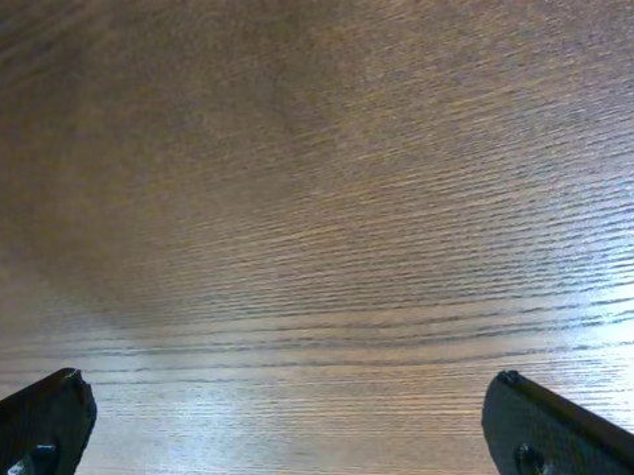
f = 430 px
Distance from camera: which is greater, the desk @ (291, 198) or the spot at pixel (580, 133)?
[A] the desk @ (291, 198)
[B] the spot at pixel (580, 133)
[A] the desk @ (291, 198)
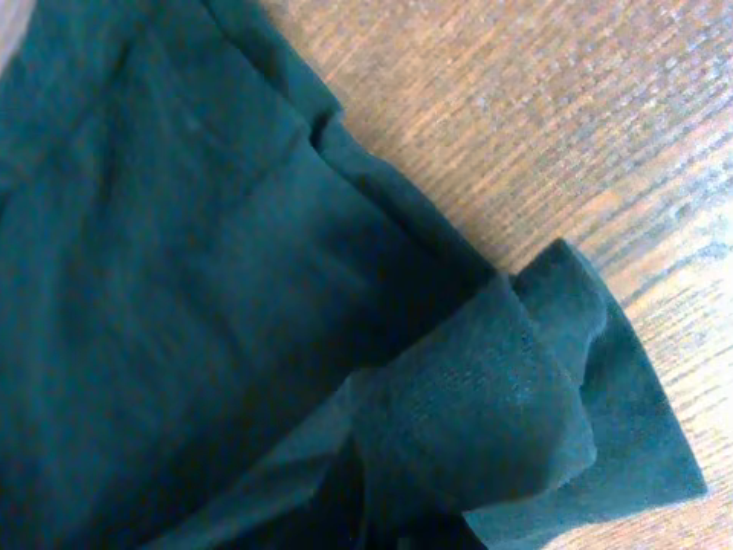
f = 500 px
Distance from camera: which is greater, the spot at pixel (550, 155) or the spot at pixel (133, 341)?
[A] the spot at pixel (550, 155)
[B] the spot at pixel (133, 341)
[B] the spot at pixel (133, 341)
